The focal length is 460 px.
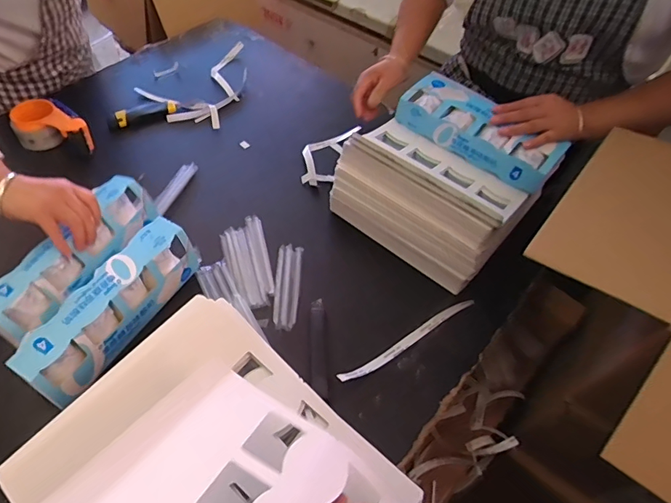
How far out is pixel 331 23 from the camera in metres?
1.305

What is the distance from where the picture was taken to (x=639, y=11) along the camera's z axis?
27.59 inches

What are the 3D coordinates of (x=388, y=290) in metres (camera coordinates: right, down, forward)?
(0.084, 0.063, 0.755)

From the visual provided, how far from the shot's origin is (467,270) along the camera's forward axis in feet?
2.324

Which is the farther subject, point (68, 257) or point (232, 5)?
point (232, 5)

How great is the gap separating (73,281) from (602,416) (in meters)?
0.740

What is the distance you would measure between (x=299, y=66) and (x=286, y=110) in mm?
161

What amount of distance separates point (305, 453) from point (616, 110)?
32.67 inches

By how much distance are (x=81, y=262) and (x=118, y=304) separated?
10.1cm

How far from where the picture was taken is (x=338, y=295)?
2.381 feet

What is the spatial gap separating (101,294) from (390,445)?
1.384 feet

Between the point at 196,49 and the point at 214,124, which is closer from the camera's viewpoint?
the point at 214,124

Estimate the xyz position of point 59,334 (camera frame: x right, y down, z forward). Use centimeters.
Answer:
(-33.5, 10.0, 52.8)

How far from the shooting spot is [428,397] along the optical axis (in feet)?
2.122

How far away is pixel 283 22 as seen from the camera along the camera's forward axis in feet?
4.495

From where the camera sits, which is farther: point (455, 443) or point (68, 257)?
point (455, 443)

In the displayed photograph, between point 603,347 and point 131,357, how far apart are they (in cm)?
69.4

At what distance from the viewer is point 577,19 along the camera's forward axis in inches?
28.33

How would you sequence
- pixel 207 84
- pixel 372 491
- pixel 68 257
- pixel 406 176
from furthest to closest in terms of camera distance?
pixel 207 84
pixel 406 176
pixel 68 257
pixel 372 491

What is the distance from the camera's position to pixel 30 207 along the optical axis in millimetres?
556

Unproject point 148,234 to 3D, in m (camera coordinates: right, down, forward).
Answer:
(-0.264, -0.024, 0.624)

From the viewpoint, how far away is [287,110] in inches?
37.14

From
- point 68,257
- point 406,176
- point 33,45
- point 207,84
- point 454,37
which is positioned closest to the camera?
point 68,257
